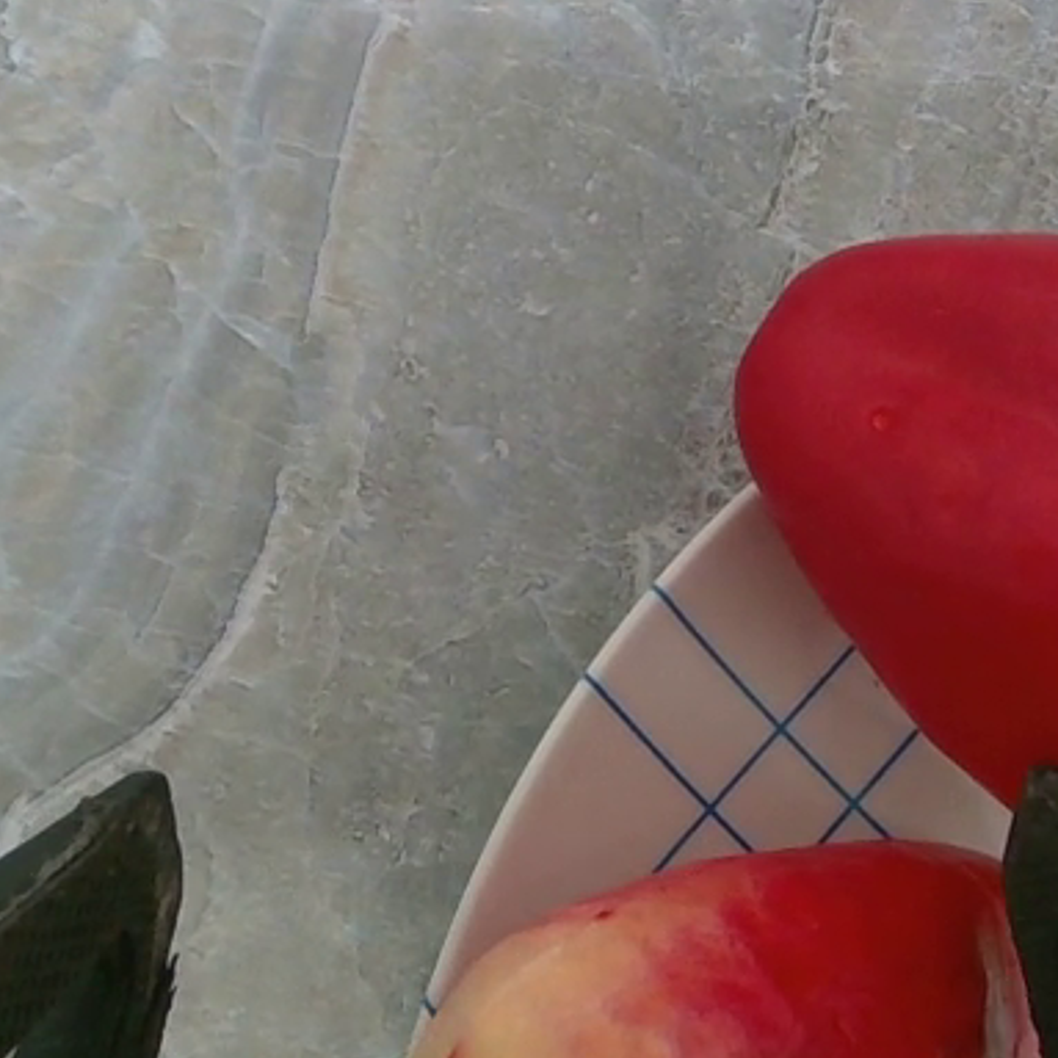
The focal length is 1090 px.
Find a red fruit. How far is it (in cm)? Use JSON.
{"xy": [843, 970], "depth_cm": 8.6}
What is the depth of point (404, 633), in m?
0.13
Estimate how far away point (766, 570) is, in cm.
12.5
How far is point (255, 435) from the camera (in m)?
0.14
